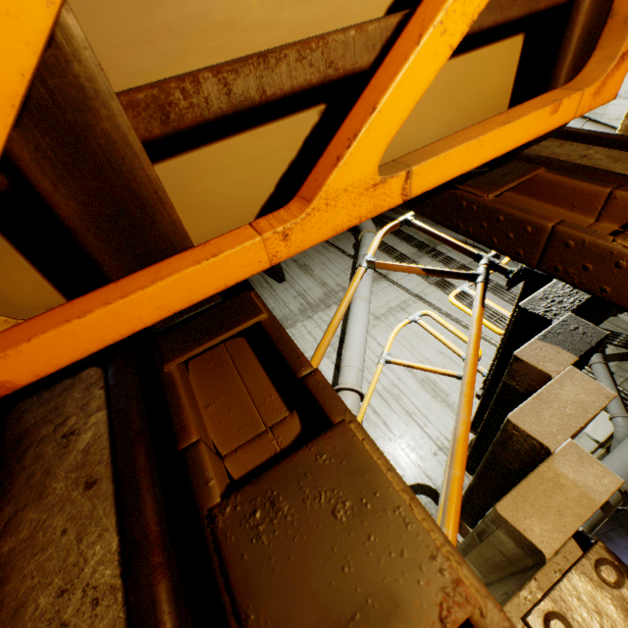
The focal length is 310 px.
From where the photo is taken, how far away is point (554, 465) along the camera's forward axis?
1494mm

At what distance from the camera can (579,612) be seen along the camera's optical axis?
1135mm

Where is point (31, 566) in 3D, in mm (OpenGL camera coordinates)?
(-792, -709, -881)

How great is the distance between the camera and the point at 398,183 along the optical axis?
0.97 metres

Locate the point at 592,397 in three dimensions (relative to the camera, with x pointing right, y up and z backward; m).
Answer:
(1.49, -0.45, -1.68)

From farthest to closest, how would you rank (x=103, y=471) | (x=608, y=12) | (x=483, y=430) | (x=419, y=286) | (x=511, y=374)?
(x=419, y=286)
(x=483, y=430)
(x=511, y=374)
(x=608, y=12)
(x=103, y=471)

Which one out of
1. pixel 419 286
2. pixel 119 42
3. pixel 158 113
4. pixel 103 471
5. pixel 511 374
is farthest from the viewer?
pixel 419 286

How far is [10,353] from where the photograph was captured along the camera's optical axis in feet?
2.22

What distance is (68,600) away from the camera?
813 mm

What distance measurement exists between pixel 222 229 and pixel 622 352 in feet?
30.9

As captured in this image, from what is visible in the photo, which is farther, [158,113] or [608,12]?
[608,12]

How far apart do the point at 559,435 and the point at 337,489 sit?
1.42 m

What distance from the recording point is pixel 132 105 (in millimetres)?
674

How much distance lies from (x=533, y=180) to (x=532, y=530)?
5.84ft

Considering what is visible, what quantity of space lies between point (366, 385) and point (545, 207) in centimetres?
623

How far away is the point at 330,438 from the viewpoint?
2.93ft

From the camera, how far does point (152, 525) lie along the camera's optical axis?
2.80ft

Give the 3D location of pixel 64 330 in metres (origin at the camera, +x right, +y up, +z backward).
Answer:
(-0.56, -0.04, -0.71)

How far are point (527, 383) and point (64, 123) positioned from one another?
241 cm

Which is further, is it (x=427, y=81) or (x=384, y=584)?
(x=427, y=81)

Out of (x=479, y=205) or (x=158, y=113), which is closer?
(x=158, y=113)

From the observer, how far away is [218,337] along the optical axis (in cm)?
125

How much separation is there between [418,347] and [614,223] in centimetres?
672
